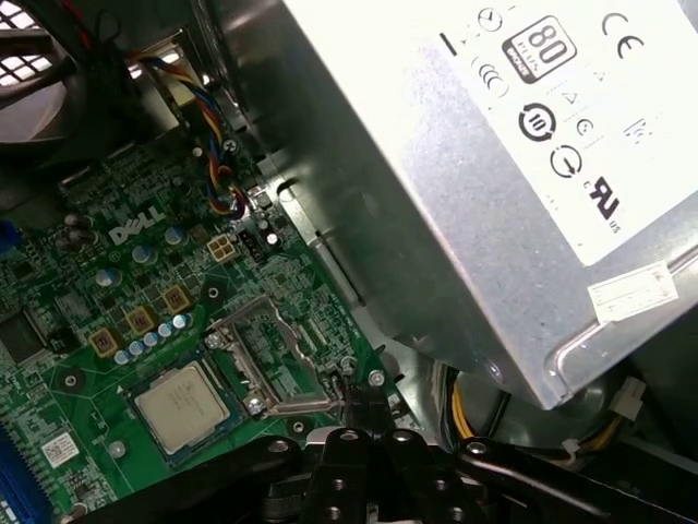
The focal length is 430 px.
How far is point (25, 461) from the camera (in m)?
0.192
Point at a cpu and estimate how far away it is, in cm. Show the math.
Location: (180, 407)
Edge pixels: (163, 377), (202, 439)
Span in the image = √((202 − 163)² + (439 − 377)²) = 73 px
Real span ≈ 3.3 cm
Distance = focal length × real span ÷ span in the image = 430 × 3.3 ÷ 73 = 19.4 cm
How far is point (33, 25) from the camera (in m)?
0.134
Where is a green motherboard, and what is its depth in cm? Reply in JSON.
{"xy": [65, 329], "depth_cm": 19.7}
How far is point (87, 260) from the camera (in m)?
0.201
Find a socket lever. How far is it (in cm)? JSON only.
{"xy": [297, 407], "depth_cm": 20.5}
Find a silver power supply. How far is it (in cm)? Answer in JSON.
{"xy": [491, 164], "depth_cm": 7.2}
